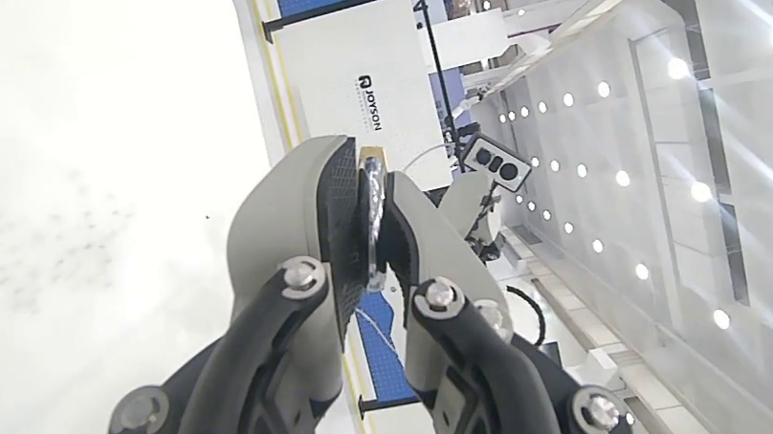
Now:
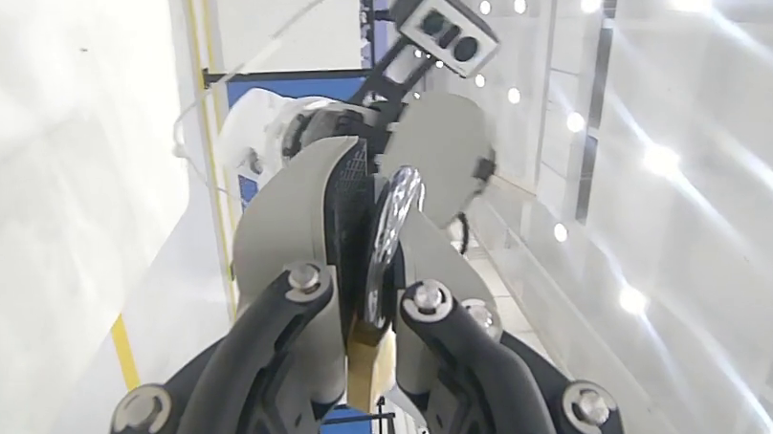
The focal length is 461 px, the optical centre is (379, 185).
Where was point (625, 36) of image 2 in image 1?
[723, 97]
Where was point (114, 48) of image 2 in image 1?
[227, 211]
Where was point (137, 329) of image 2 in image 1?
out of view
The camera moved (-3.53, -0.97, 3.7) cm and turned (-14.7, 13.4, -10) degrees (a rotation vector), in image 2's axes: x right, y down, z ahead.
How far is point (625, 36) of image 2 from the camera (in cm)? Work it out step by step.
In image 1: (723, 97)
Lens distortion: too large to triangulate
Estimated depth ≈ 793.4 cm
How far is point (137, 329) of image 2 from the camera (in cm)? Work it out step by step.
In image 1: out of view, so can't triangulate
Estimated depth ≈ 217.4 cm
